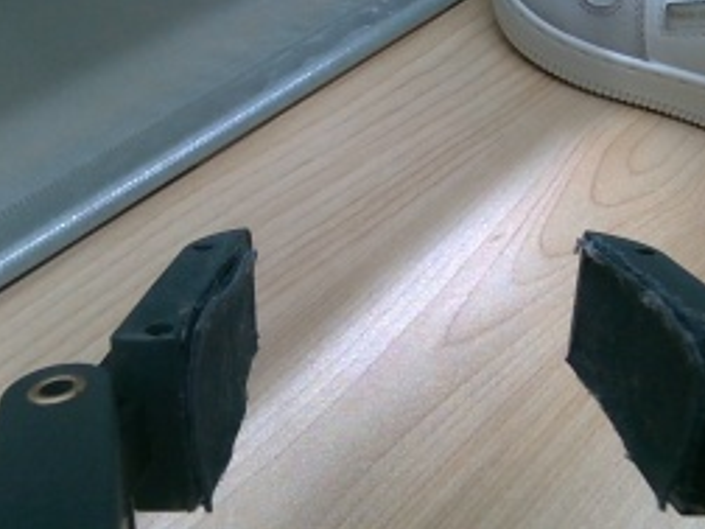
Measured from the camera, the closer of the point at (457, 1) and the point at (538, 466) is the point at (538, 466).
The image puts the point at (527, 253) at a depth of 19.5 centimetres.
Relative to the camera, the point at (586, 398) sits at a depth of 16.7 centimetres.
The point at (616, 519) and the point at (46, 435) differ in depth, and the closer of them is the point at (46, 435).
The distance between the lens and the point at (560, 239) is 19.8 centimetres.
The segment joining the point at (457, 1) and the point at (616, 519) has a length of 22.4 centimetres.
